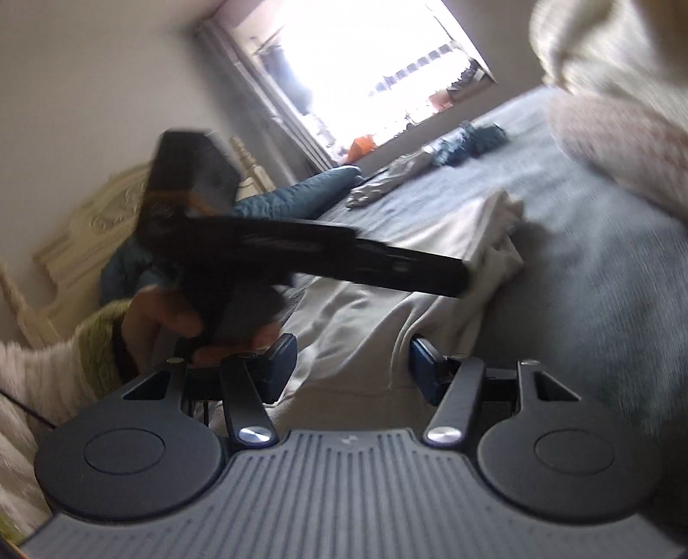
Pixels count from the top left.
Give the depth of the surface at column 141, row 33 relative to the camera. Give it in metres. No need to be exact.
1.67 m
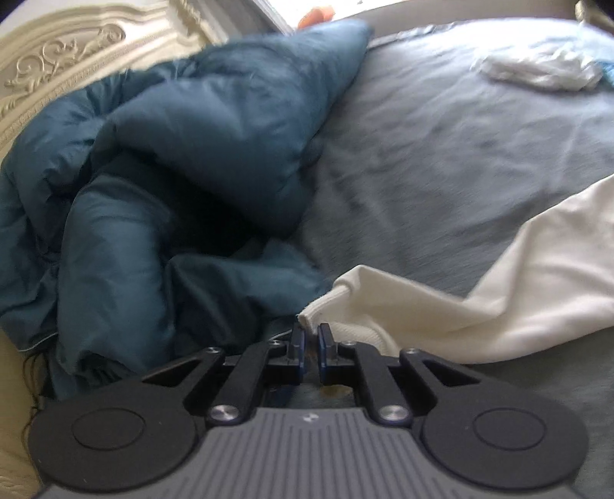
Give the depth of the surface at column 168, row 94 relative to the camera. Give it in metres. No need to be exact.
0.32 m
